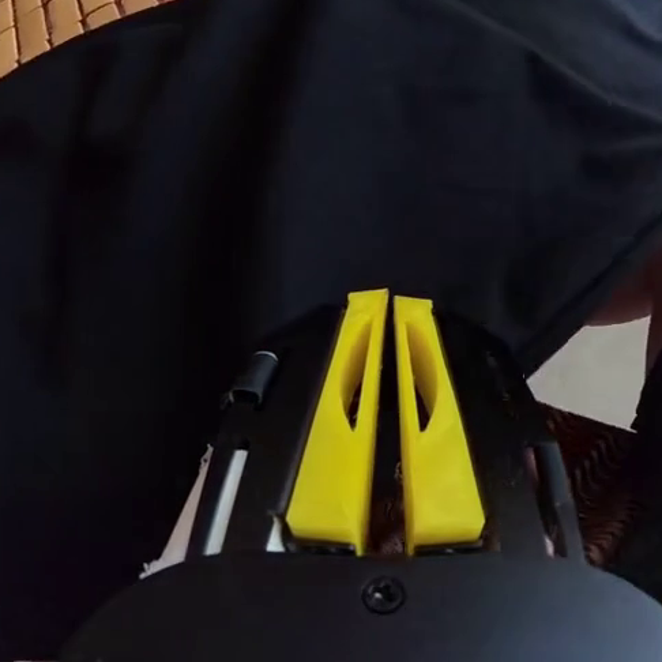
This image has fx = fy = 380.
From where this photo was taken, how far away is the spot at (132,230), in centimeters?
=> The range from the camera to the spot at (132,230) is 14.9 centimeters.
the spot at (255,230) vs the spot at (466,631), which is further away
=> As for the spot at (255,230) and the spot at (466,631), the farther away is the spot at (255,230).
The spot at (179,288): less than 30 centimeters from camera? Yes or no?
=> yes
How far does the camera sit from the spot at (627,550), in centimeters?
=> The z-distance from the camera to the spot at (627,550) is 20.7 centimeters.
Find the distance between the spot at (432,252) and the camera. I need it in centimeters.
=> The camera is separated from the spot at (432,252) by 16.7 centimeters.
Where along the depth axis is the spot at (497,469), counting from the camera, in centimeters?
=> Along the camera's viewing axis, the spot at (497,469) is 6.8 centimeters out.
